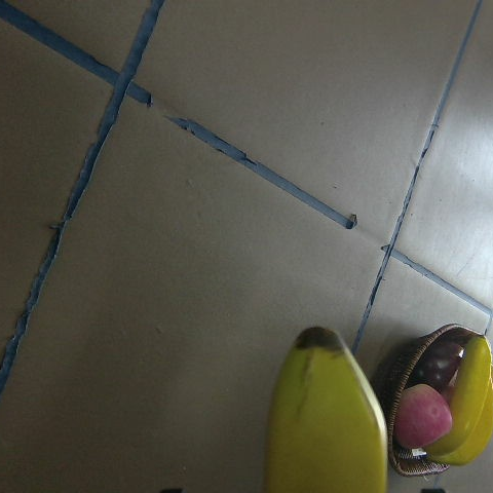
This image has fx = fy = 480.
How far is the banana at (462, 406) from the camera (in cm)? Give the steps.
Real size ~ 16.5 cm
Opposite edges: (443, 456), (488, 343)
Size in pixels = sqrt((488 - 443)**2 + (456 - 343)**2) = 122 px
Depth = focal length * real size / size in pixels = 480 * 16.5 / 122 = 64.9 cm
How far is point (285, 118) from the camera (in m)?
0.45
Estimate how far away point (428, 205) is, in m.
0.65
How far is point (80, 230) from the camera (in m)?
0.34
